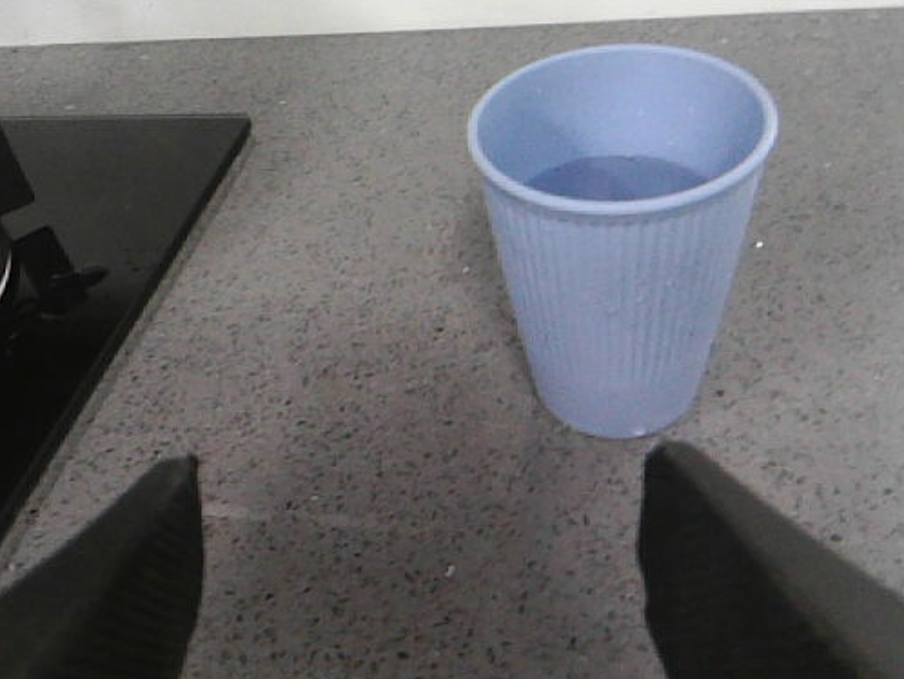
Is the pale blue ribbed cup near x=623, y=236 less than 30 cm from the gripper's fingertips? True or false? True.
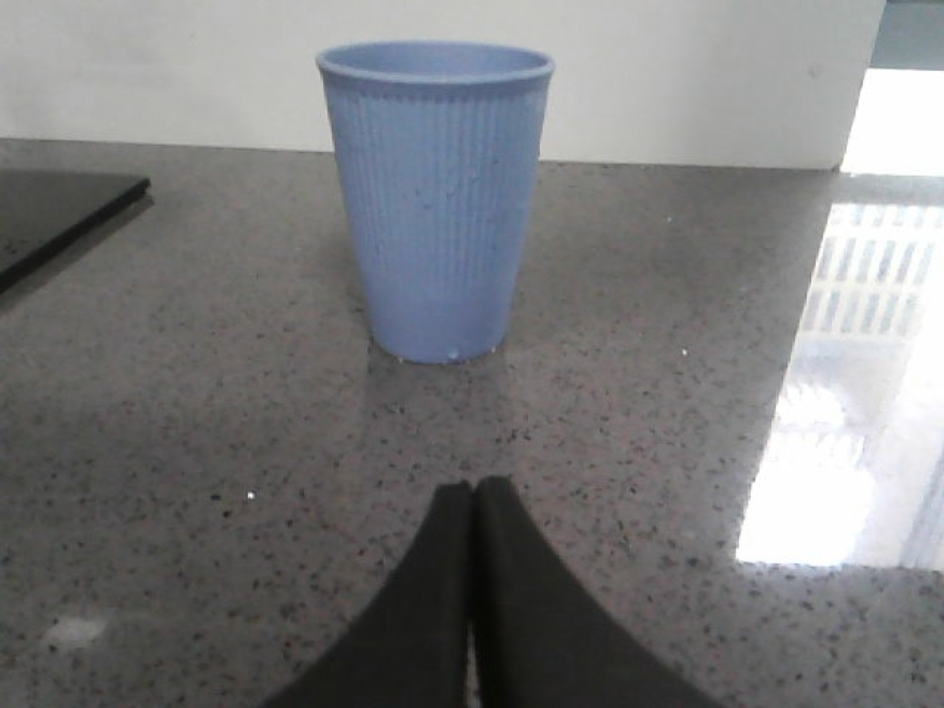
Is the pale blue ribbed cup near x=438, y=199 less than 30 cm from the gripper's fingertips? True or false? True.
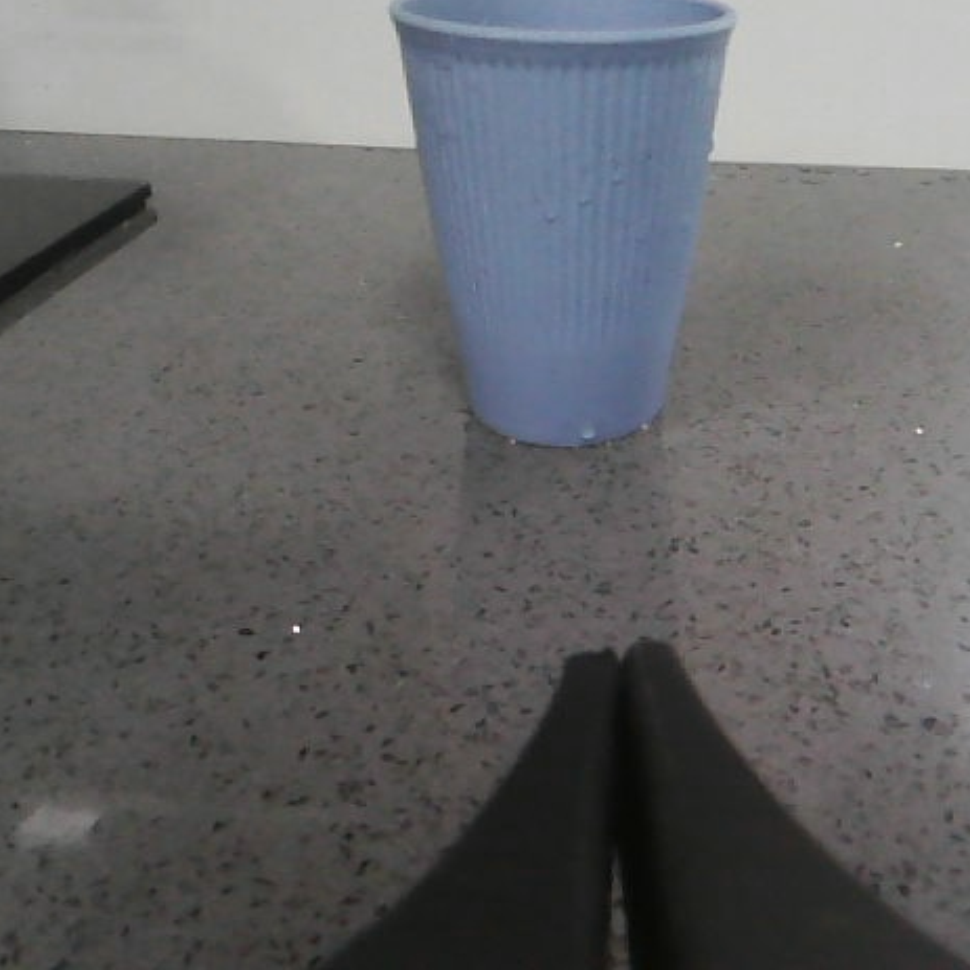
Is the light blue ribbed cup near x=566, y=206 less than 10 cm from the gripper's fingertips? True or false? False.
